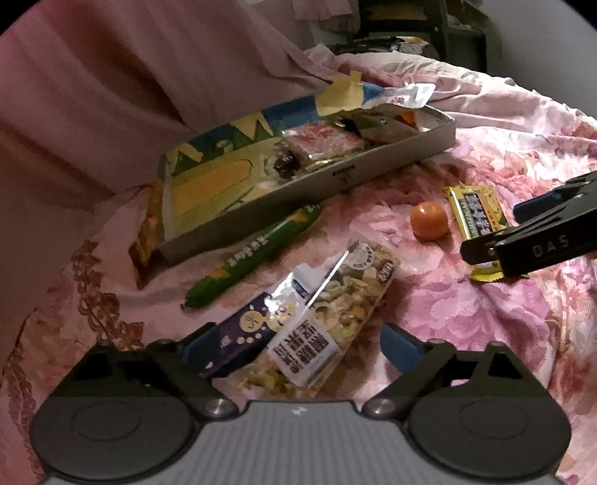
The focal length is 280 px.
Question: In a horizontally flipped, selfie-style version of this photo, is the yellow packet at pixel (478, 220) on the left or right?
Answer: left

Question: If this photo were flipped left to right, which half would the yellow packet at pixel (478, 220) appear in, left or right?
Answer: left

